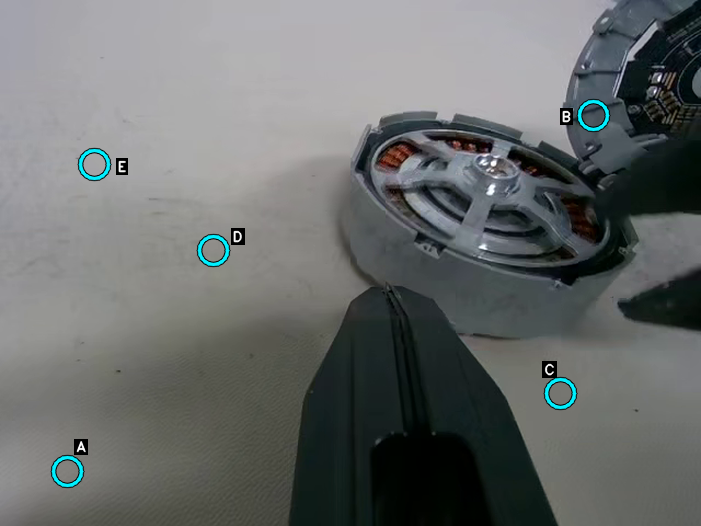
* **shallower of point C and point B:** point C
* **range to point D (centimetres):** 13.2
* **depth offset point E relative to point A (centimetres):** 6.8
